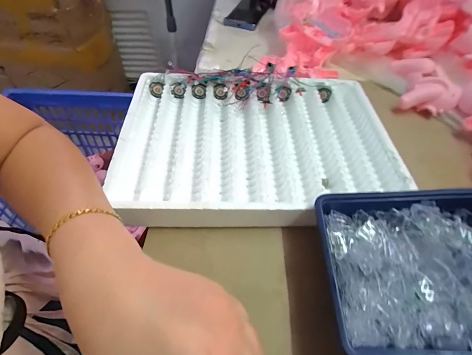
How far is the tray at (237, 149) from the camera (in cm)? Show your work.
Endpoints: (103, 184), (415, 184)
Actual span ≈ 41.4 cm
Apparent span = 415 − 103 = 312 px
Focal length ≈ 280 px
Distance from the camera = focal length × actual span / apparent span = 280 × 41.4 / 312 = 37.2 cm
